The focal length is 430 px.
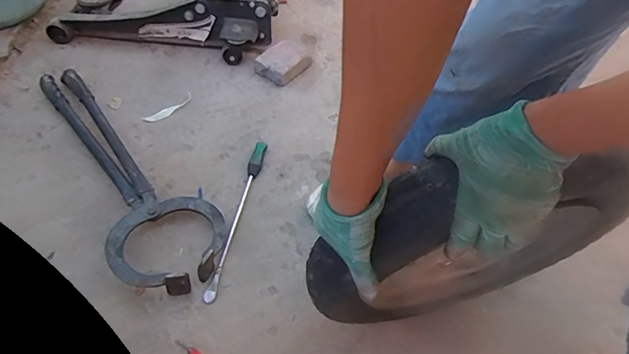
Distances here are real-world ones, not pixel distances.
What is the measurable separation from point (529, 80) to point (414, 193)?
0.288 m

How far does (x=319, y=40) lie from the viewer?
1.278 m

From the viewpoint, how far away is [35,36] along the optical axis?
1138mm

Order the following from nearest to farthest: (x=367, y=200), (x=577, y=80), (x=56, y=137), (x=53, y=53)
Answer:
(x=367, y=200) → (x=577, y=80) → (x=56, y=137) → (x=53, y=53)

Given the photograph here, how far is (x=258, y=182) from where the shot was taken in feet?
3.063

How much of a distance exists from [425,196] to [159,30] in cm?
100.7

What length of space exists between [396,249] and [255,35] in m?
0.881

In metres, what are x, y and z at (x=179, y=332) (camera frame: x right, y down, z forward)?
(-0.227, 0.261, 0.721)

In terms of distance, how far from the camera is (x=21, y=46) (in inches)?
43.25

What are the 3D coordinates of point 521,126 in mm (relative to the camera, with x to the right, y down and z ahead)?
(173, -42, 356)

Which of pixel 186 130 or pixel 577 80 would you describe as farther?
pixel 186 130

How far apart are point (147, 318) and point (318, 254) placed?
395 mm

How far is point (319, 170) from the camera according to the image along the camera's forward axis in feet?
3.166

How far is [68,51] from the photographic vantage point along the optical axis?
3.678ft

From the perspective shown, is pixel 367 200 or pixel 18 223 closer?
pixel 367 200

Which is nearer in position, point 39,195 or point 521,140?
point 521,140

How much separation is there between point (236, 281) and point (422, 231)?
1.485 feet

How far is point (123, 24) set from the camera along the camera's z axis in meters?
1.149

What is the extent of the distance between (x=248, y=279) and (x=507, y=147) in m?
0.560

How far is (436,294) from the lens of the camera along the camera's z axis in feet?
2.298

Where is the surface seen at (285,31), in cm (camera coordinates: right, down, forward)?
(-8.7, -43.7, 129.0)

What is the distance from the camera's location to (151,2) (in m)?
1.183

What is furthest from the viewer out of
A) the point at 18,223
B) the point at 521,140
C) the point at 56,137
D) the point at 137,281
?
the point at 56,137
